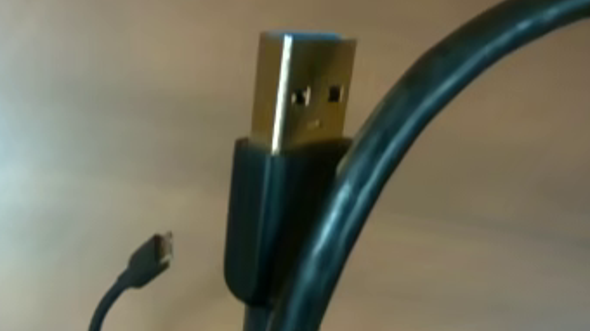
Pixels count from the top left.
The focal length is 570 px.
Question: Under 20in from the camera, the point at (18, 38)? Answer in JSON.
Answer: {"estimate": true}

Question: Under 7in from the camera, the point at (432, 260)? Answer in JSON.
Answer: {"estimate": false}

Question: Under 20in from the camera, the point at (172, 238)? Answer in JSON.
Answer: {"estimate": true}

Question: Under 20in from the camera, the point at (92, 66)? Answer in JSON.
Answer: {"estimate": true}

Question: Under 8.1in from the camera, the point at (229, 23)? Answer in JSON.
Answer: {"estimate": false}

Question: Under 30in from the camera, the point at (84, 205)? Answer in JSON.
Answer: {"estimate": true}

